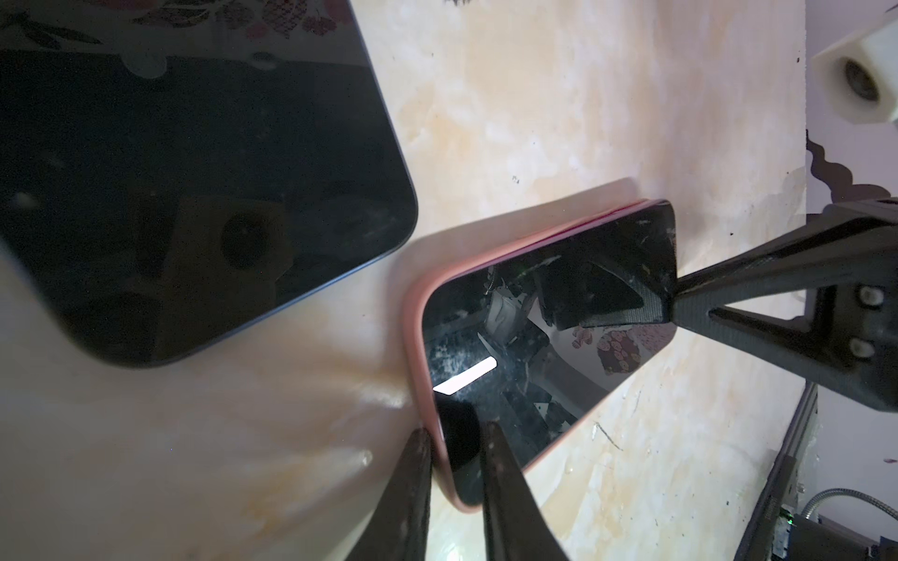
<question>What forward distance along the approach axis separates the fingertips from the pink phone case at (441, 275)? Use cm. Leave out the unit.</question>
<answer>2.0</answer>
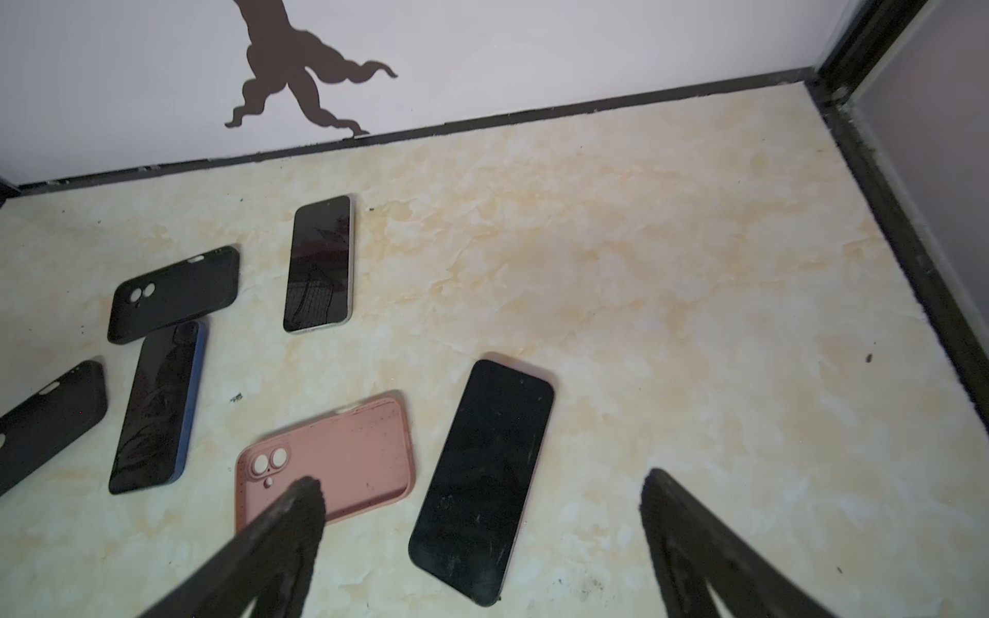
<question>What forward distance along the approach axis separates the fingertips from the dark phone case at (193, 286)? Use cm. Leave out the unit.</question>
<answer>29.4</answer>
